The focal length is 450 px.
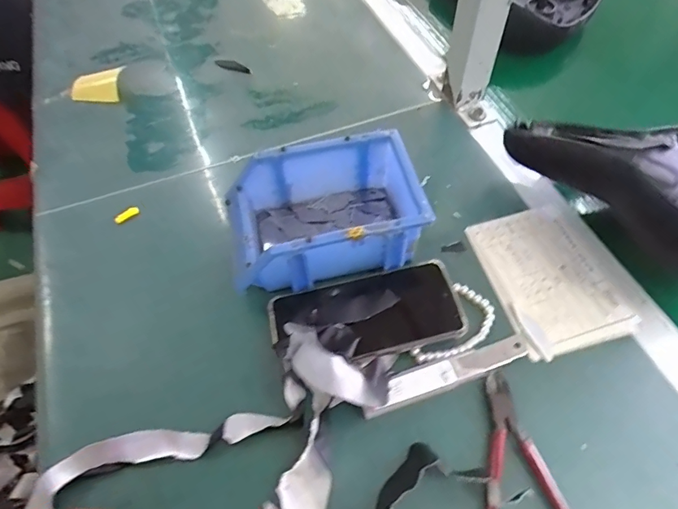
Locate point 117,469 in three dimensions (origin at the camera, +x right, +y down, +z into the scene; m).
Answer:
(-0.170, 0.165, 0.351)

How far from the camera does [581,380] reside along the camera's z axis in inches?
15.05

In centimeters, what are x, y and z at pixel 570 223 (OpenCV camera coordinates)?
(24.3, -3.3, 46.7)

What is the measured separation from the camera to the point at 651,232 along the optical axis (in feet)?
1.338

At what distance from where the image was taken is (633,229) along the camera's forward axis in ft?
1.400

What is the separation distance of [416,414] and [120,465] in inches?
9.19

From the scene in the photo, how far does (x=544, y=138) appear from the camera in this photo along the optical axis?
1.463 feet

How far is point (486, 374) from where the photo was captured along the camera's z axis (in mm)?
375

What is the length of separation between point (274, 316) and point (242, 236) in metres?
0.080

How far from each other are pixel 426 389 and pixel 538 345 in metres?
0.111

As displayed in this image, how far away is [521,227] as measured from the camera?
464 mm

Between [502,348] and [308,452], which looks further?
[502,348]

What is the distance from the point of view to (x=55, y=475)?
13.56 inches

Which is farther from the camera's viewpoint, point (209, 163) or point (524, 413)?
point (209, 163)

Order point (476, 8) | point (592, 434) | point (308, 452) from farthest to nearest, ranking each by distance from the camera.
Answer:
1. point (476, 8)
2. point (592, 434)
3. point (308, 452)

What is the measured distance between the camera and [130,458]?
13.87 inches

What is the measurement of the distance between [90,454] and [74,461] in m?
0.013

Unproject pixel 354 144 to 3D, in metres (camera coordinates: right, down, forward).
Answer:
(0.015, -0.107, 0.439)

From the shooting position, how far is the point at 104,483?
0.346m

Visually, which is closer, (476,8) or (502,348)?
(502,348)

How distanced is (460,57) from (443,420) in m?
0.407

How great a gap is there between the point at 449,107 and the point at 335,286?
12.34 inches

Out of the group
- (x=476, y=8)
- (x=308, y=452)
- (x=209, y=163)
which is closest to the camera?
(x=308, y=452)
